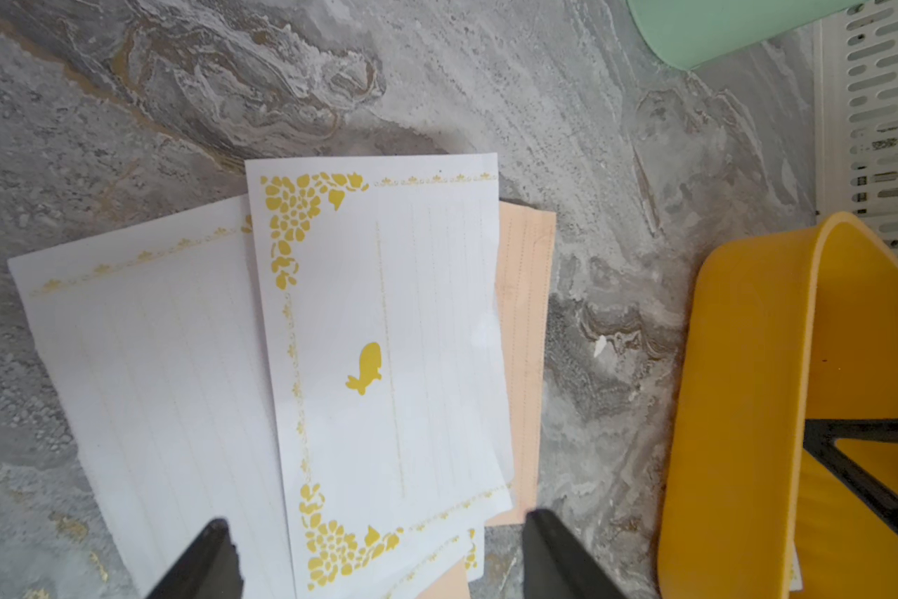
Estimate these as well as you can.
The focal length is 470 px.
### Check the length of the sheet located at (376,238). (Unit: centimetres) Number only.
14.8

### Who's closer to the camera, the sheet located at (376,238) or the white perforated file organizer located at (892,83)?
sheet

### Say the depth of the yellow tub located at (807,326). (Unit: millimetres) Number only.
222

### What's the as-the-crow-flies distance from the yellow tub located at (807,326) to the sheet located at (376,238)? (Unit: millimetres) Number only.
211

